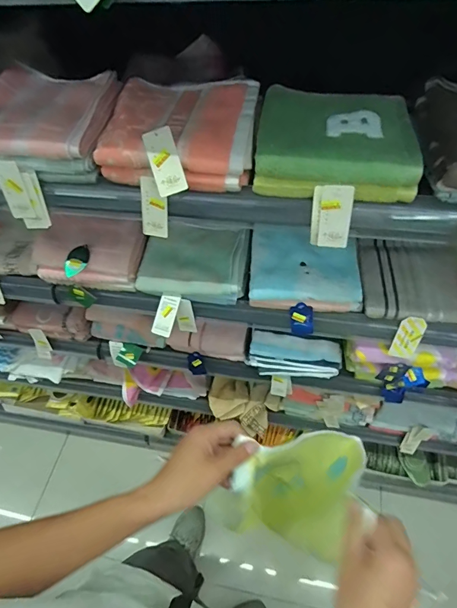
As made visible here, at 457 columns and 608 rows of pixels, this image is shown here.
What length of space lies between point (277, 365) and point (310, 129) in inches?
20.23

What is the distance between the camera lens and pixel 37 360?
3.842 feet

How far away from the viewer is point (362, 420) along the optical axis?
1035 mm

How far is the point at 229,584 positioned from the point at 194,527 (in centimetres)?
24.5

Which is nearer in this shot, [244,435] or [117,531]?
[117,531]

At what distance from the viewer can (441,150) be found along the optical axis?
424 millimetres

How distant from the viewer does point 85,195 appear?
0.52 meters

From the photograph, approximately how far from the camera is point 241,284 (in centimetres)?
65.4

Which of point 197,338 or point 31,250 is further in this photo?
point 197,338

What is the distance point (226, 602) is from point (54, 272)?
3.961 feet

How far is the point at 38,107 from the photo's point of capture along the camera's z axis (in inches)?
20.57

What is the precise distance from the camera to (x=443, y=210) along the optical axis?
0.43m

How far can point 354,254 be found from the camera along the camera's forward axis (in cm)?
64.9

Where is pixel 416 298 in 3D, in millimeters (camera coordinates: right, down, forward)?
(317, -8, 632)

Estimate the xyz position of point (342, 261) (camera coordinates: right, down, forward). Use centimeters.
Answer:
(19.4, -7.2, 63.7)

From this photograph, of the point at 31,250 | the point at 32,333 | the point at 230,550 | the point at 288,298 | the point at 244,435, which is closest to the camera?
the point at 244,435

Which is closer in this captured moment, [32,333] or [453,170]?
[453,170]

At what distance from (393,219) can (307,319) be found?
24.5 centimetres

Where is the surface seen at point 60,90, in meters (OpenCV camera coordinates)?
(-0.244, -0.311, 0.548)

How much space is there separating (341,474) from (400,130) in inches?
23.49

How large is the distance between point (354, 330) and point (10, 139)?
58.8 cm

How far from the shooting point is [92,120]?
0.50m

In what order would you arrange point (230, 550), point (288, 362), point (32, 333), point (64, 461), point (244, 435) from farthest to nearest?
point (64, 461) > point (230, 550) > point (32, 333) > point (288, 362) > point (244, 435)
